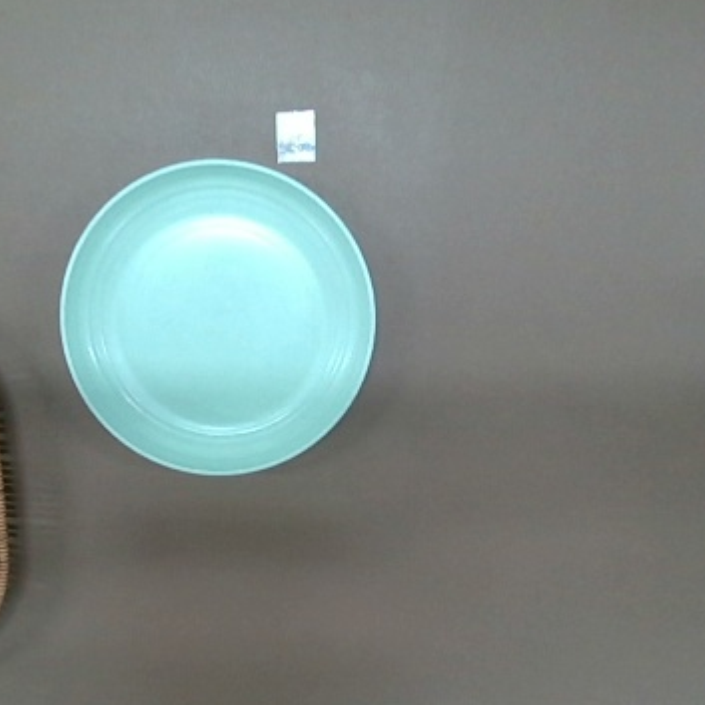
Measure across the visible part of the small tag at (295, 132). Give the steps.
True size ≈ 3.0 cm
Opposite edges: (295, 110), (295, 160)
Size in pixels = 160 − 110 = 50 px
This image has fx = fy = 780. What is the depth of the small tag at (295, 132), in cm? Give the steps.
Depth = focal length × true size / size in pixels = 780 × 3.0 / 50 = 46.8 cm
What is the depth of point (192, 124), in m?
0.481
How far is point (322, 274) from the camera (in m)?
0.494
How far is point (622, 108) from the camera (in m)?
0.478
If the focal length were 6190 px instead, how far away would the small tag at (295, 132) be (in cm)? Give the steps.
Depth = focal length × true size / size in pixels = 6190 × 3.0 / 50 = 371.4 cm
